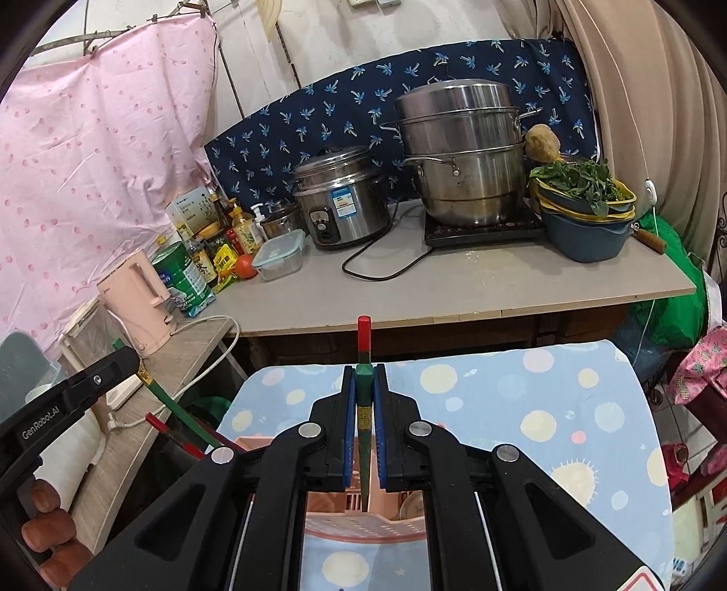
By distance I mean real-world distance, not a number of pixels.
What distance is there between the spot at (404, 294) and the spot at (172, 197)?
=> 97.1 cm
Ranking the spot at (534, 447) and the spot at (404, 294) by distance from the camera, which comes out farther?
=> the spot at (404, 294)
Where along the depth axis is the spot at (196, 329), counting from the camera?
=> 60.5 cm
I'd like to know which is nearer the camera: the spot at (206, 245) or the spot at (566, 156).
=> the spot at (566, 156)
How far away from the viewer does the spot at (166, 259) sit?
=> 62.7 cm
